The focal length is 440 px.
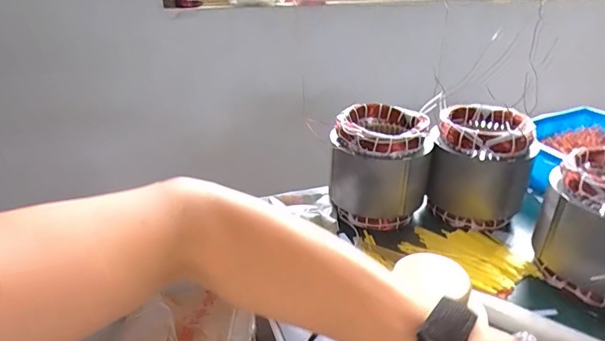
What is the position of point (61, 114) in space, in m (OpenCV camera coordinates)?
(-0.759, -0.177, 1.375)

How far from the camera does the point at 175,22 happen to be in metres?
1.039

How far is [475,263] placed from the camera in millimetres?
601

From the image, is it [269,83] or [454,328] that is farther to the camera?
[269,83]

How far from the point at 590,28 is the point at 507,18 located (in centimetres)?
29.3

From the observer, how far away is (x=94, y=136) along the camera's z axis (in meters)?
1.497

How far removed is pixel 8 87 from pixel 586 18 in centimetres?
172.2

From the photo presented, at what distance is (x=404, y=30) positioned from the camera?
126.6 centimetres

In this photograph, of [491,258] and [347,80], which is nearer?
[491,258]

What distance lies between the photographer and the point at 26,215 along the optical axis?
229 millimetres

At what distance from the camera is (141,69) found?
1237 mm

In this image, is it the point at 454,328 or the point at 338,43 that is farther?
the point at 338,43

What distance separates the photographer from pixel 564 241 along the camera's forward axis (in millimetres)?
548

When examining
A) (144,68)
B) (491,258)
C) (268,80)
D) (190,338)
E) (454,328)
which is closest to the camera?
(454,328)

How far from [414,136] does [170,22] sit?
27.49 inches

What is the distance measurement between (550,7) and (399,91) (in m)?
0.507

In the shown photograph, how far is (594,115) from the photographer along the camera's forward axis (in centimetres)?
92.7

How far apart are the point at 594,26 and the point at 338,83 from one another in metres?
0.805

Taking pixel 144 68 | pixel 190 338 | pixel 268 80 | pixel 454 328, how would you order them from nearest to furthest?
1. pixel 454 328
2. pixel 190 338
3. pixel 144 68
4. pixel 268 80

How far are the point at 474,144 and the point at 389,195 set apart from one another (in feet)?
0.464

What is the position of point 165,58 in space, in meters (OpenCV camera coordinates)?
(-0.377, -0.310, 1.204)

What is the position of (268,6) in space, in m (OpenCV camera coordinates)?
(-0.083, -0.405, 1.084)

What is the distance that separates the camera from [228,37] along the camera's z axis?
3.861 feet
